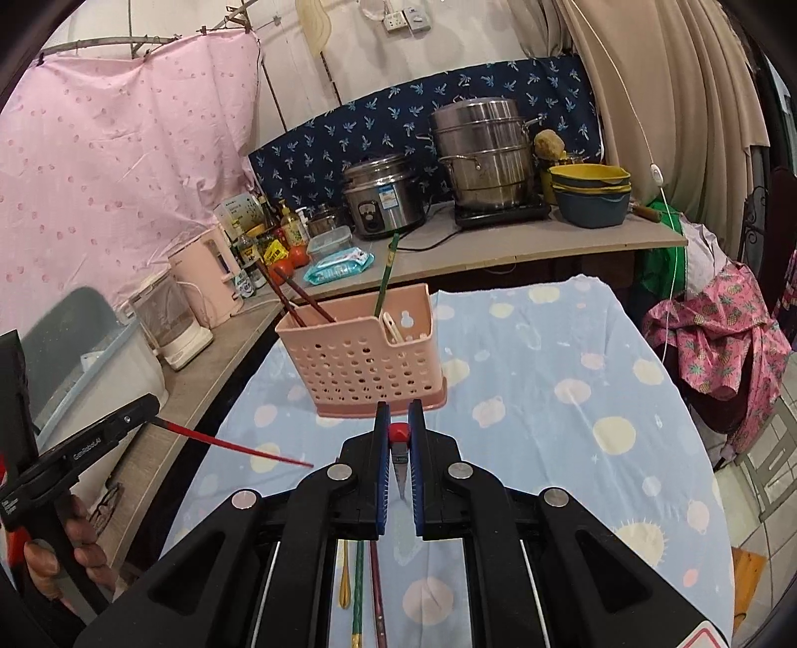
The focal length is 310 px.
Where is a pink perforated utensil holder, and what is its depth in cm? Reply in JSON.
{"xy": [359, 359], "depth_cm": 35.1}
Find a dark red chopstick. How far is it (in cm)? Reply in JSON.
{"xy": [379, 598], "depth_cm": 20.5}
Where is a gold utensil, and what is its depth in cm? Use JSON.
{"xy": [344, 578], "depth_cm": 22.7}
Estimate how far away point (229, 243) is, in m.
1.08
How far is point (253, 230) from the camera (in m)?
1.10
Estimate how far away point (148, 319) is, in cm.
56.5
